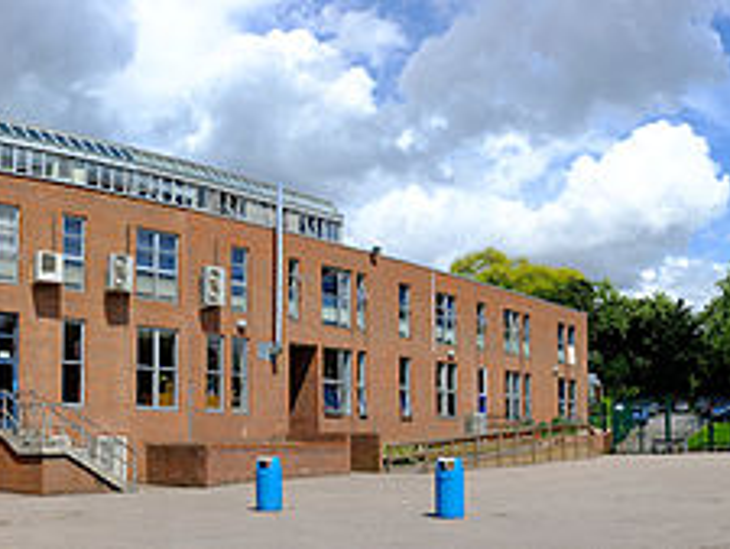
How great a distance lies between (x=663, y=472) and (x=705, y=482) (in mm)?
4745

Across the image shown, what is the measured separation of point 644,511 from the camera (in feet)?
55.3

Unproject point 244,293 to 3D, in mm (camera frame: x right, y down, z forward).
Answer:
(-2805, 457, 33263)

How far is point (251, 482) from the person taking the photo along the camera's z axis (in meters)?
28.5

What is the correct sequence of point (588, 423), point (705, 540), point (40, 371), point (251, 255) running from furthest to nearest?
point (588, 423), point (251, 255), point (40, 371), point (705, 540)

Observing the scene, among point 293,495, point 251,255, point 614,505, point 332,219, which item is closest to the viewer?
point 614,505

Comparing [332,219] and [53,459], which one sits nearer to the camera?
[53,459]

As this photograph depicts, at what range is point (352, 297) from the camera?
37.9m

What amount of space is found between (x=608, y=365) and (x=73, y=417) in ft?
179

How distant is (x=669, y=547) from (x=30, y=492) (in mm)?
15208

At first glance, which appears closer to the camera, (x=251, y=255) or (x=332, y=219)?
(x=251, y=255)

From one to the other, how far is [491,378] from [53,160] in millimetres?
19153

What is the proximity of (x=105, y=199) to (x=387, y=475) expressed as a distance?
28.2ft

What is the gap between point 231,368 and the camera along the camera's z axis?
107ft

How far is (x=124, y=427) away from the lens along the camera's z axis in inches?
1154

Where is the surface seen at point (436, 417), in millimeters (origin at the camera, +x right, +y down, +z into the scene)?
(2170, 4322, 42392)

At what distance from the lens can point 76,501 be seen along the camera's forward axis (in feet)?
71.9

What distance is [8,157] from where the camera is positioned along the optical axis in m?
52.7

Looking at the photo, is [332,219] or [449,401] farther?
[332,219]

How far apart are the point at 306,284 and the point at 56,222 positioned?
9.00m

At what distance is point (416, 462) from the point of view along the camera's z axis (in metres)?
34.7

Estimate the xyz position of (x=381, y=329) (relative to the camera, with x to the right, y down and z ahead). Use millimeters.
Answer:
(466, 1540, 39227)

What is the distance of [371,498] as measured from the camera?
21.4 m
